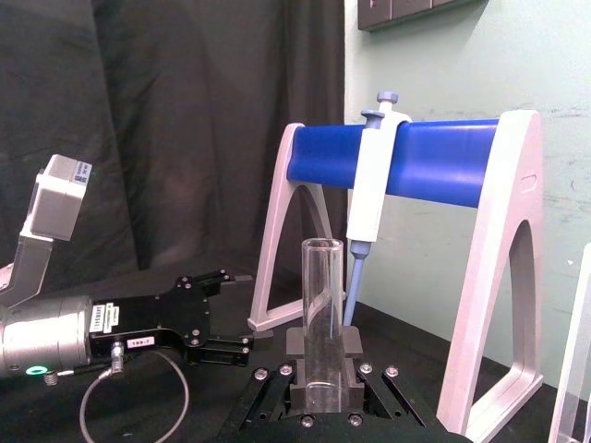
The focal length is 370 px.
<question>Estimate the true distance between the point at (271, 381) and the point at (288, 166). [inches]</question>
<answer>It comes to 14.5 inches.</answer>
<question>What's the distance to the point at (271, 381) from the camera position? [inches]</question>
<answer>5.3 inches.</answer>
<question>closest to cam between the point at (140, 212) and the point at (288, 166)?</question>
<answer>It's the point at (288, 166).</answer>
